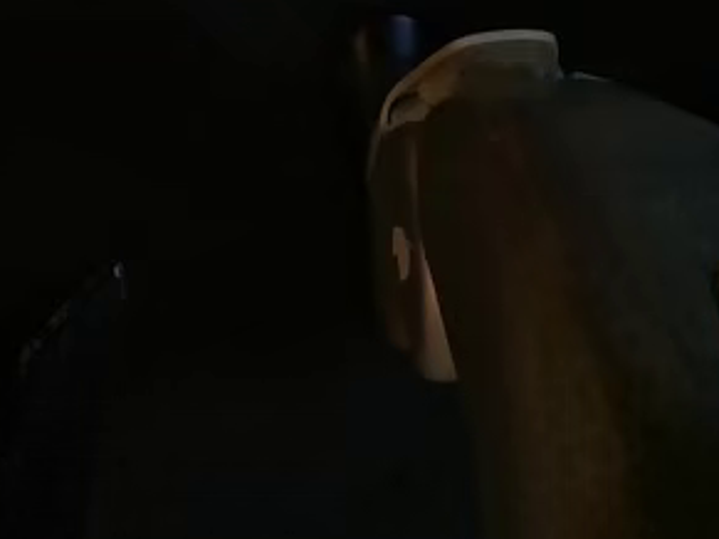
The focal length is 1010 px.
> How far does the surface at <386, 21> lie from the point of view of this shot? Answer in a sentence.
Along the camera's viewing axis, the surface at <386, 21> is 60.7 cm out.
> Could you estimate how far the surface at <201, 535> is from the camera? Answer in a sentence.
Measured from the camera, the surface at <201, 535> is 63.1 cm away.
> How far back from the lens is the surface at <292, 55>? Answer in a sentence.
From the viewpoint of this photo, the surface at <292, 55> is 60.6 cm away.
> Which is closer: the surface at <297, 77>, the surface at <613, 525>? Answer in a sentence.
Of the surface at <613, 525> and the surface at <297, 77>, the one nearer the lens is the surface at <613, 525>.
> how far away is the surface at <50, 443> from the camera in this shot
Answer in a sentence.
Looking through the camera, the surface at <50, 443> is about 9.0 cm away.
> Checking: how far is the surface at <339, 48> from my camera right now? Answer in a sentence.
The surface at <339, 48> has a depth from the camera of 60.7 cm.
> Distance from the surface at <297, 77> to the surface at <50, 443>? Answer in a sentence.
As the crow flies, the surface at <50, 443> to the surface at <297, 77> is 53.4 cm.
